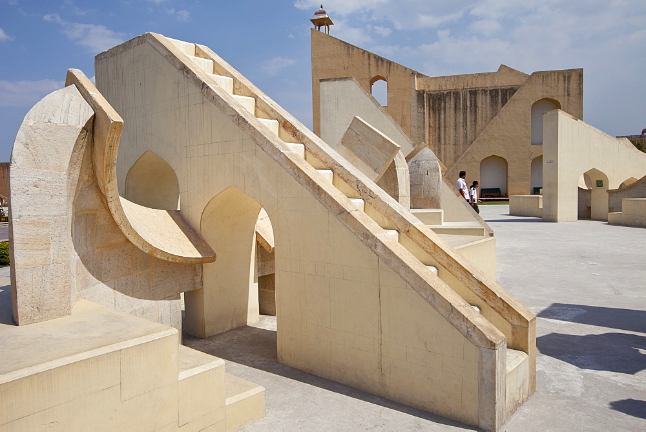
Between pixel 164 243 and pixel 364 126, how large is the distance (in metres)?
3.96

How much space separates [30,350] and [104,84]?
5.66 metres

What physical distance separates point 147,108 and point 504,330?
18.3 ft

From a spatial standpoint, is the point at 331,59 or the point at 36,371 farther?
the point at 331,59

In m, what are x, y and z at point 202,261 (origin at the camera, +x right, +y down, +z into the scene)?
(-1.55, 0.59, 6.20)

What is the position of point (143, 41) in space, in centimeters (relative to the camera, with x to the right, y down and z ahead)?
(-259, -252, 695)

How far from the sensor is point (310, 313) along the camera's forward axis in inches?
211

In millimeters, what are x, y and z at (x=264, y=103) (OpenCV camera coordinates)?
(-830, -1592, 6836)

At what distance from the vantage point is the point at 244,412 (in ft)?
14.1

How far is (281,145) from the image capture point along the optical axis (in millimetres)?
5500

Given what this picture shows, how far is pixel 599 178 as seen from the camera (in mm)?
19953

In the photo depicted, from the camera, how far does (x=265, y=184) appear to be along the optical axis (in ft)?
18.4

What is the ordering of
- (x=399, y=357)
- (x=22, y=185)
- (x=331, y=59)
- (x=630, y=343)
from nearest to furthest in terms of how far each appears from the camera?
(x=22, y=185) → (x=399, y=357) → (x=630, y=343) → (x=331, y=59)

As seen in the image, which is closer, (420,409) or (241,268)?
(420,409)

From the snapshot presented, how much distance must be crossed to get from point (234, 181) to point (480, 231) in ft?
19.5

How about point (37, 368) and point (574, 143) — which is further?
point (574, 143)

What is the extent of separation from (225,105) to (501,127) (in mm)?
26189

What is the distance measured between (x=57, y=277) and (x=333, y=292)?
258 centimetres

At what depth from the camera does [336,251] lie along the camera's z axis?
5.01 metres

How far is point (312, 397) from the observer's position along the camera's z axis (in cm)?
479

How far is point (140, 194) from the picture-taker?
8.55 metres

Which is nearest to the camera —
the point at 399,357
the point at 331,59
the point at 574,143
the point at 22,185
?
the point at 22,185

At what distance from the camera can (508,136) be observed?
2883 cm
